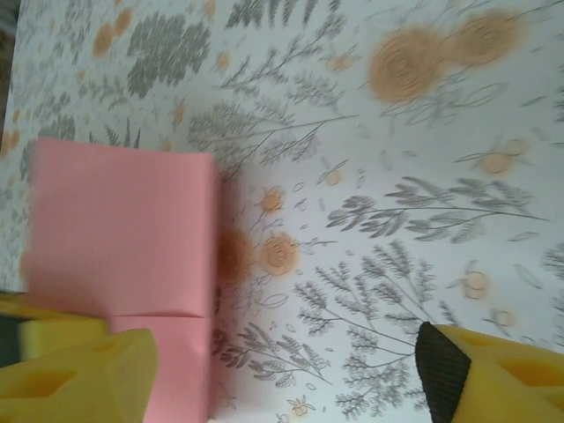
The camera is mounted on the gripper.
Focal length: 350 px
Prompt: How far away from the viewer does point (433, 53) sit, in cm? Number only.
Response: 19.5

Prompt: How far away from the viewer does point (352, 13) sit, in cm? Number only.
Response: 22.5

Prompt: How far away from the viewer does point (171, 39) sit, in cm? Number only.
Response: 33.0

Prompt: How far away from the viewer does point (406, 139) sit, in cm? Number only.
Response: 19.8

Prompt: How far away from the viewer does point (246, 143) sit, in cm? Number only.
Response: 26.4

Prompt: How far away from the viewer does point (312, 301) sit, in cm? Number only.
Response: 21.9

